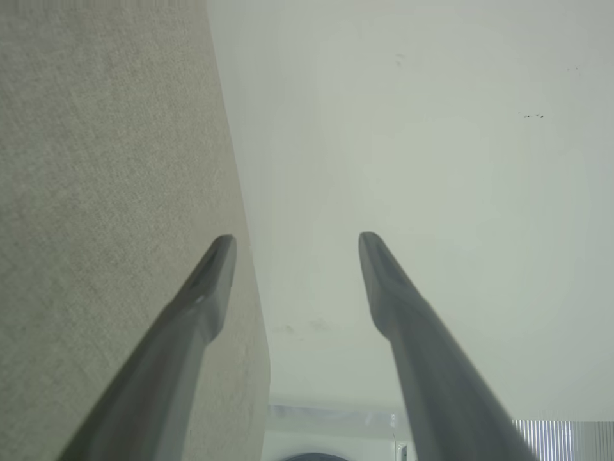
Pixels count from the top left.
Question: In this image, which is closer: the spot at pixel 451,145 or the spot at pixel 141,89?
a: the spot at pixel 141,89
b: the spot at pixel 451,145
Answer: a

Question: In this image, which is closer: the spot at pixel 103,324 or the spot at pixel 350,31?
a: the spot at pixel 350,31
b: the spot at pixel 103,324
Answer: b

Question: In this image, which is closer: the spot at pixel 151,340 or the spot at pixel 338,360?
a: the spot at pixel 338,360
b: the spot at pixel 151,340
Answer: b

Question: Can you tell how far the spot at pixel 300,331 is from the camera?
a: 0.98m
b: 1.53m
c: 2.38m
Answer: a

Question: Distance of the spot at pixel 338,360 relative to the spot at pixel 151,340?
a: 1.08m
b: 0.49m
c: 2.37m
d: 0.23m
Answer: a

